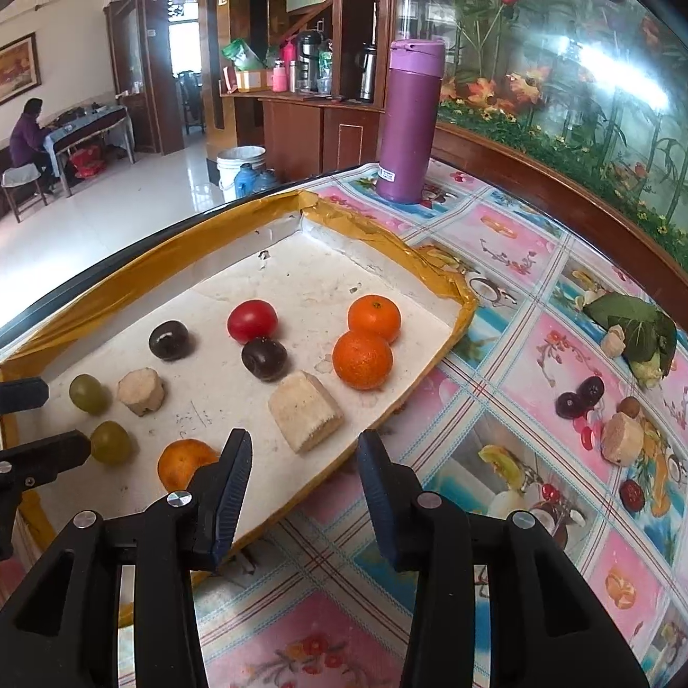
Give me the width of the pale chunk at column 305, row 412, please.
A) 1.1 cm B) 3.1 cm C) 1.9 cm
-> B
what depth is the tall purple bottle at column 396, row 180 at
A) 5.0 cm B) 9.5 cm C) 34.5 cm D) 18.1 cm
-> C
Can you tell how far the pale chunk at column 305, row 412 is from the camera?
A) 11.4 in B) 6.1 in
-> B
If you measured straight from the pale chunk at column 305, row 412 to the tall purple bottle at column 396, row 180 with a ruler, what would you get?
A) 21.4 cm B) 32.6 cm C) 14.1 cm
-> B
